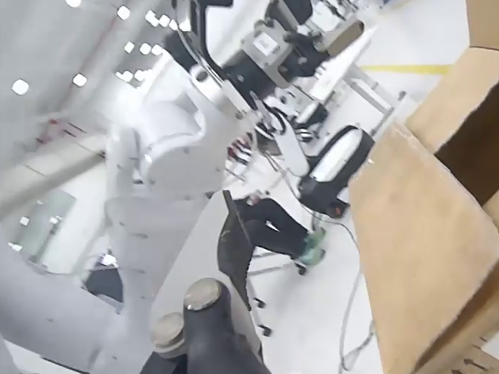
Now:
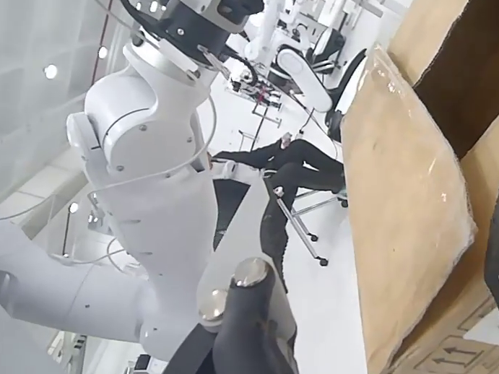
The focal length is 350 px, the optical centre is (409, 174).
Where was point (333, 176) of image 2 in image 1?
[295, 240]
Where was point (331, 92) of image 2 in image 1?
[309, 158]
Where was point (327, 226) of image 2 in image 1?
[278, 292]
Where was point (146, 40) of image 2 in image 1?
[211, 78]
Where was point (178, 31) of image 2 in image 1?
[238, 77]
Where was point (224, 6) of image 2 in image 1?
[283, 66]
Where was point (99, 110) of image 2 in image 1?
[142, 128]
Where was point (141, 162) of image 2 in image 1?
[175, 183]
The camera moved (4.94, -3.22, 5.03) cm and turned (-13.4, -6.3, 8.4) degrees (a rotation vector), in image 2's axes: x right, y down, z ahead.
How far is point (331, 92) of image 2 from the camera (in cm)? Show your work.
Same point in image 1: (309, 158)
Lens distortion: small
Without the rotation = (309, 158) rotated by (13.4, 6.3, -8.4) degrees = (340, 88)
Parallax in x = 340 - 331 = 9 px, too small to triangulate
Depth by eye ≈ 244.9 cm
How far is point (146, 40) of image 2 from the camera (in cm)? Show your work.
Same point in image 1: (211, 78)
Lens distortion: too large to triangulate
Depth by eye ≈ 29.6 cm
